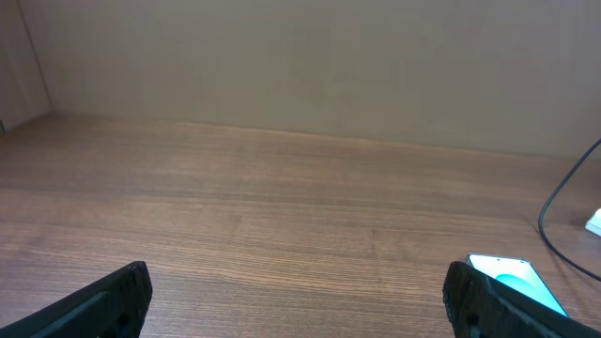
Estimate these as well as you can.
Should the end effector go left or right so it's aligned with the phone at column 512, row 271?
right
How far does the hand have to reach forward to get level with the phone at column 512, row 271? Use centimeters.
approx. 17.6 cm
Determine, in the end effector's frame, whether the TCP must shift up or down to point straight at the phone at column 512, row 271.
down
